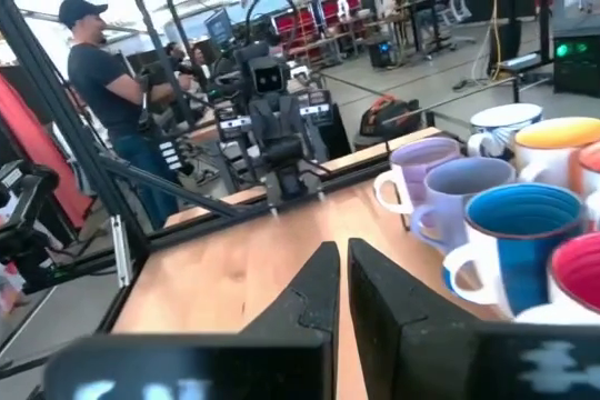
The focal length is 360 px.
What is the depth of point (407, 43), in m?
5.301
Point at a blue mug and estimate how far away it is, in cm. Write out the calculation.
Pixel: (523, 217)
Edges: (490, 303), (539, 183)
Size in the image = √((539 − 490)² + (303 − 183)²) = 130 px
Actual size ≈ 11.4 cm
Depth = focal length × actual size / size in the image = 360 × 11.4 / 130 = 31.6 cm
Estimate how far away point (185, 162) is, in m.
2.137
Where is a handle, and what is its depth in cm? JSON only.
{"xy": [482, 296], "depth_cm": 31.6}
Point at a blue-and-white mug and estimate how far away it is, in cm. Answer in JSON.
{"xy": [499, 121], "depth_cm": 45.7}
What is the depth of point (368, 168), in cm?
81.4
